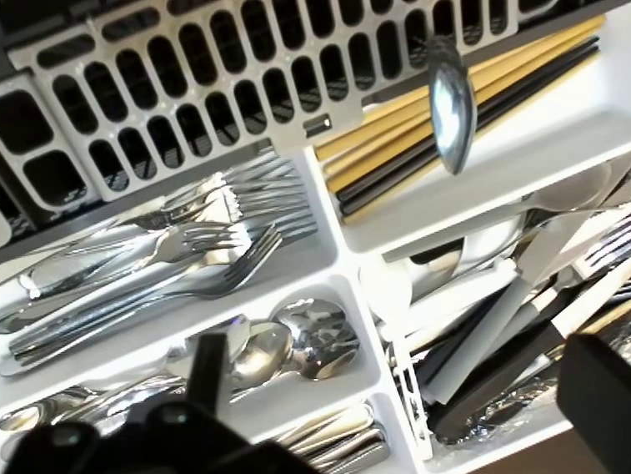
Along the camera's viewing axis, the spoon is 8.8 in out.
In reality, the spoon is 0.6 in wide.
